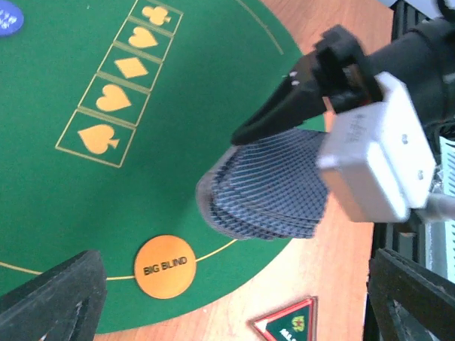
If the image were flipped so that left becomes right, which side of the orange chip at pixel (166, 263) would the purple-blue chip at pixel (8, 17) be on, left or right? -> Right.
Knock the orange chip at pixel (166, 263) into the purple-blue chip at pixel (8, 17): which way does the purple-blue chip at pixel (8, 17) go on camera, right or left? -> Left.
